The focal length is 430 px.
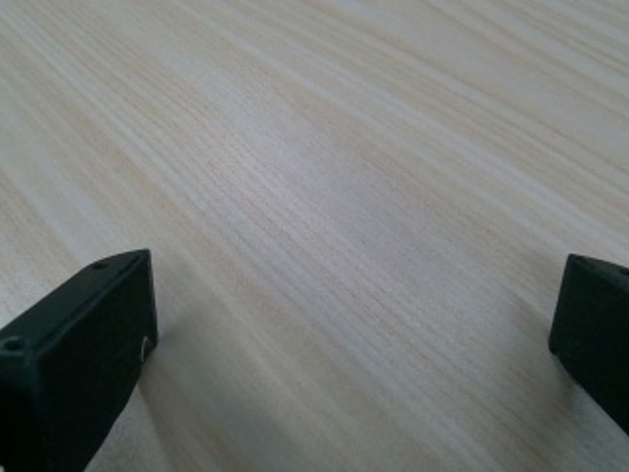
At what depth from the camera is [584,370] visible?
0.080 metres

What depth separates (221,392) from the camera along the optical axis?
9.4 cm

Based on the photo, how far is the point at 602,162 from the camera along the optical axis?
0.122 m

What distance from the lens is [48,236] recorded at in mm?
111

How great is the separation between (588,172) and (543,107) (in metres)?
0.025

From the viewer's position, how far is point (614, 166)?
0.121 meters

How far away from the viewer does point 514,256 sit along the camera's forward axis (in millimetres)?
109

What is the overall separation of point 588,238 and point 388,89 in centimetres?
7.1

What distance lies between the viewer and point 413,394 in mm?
94

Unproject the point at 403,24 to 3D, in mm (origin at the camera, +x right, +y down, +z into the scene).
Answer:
(31, -73, 148)

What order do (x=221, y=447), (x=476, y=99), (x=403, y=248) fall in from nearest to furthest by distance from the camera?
(x=221, y=447)
(x=403, y=248)
(x=476, y=99)

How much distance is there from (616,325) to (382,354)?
0.149ft

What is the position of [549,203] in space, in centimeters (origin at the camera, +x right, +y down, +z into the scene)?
(6.4, -0.9, 11.6)

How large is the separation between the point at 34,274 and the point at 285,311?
2.55 inches

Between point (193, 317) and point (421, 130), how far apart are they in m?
0.083

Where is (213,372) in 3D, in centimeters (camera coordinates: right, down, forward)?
(-2.3, 3.1, 9.6)

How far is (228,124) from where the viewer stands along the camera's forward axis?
128 mm

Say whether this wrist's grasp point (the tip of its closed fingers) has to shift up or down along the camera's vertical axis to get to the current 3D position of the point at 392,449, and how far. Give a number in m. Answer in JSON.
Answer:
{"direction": "down", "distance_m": 0.036}

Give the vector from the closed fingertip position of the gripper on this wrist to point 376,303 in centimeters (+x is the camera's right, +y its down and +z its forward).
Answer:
(0.7, 0.8, -0.9)

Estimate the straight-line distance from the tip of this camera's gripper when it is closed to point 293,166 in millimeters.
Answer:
33

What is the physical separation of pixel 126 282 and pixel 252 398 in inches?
1.54

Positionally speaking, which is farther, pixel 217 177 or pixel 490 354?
pixel 217 177

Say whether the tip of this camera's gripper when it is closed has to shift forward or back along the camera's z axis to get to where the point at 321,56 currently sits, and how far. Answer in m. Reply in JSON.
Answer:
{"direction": "forward", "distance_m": 0.029}

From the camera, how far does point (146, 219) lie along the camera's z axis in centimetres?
11.3

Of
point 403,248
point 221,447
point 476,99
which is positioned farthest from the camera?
point 476,99

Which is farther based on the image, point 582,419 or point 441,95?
point 441,95

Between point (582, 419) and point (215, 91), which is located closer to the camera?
point (582, 419)
